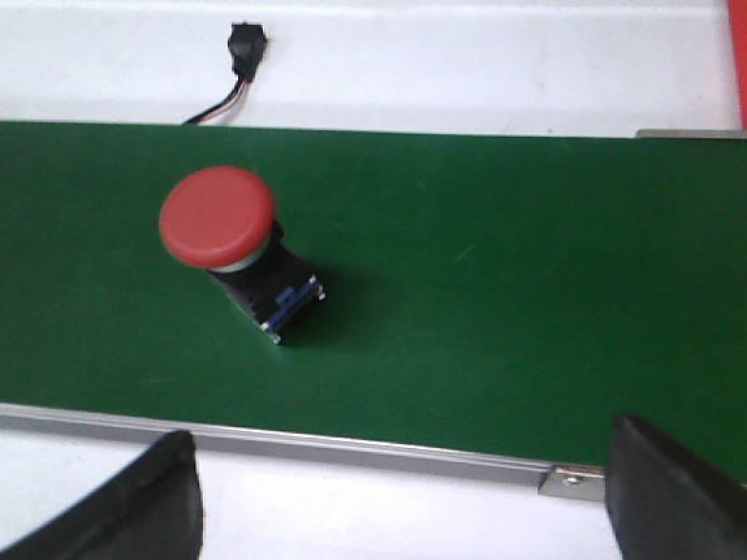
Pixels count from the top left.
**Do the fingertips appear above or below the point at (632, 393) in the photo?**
Below.

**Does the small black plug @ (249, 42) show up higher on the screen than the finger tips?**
Yes.

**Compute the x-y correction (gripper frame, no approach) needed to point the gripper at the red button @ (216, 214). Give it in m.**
0.059 meters to the left, then 0.025 meters up.

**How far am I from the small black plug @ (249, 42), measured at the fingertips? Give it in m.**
0.375 meters.

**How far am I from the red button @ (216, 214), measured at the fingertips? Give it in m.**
0.116 meters.

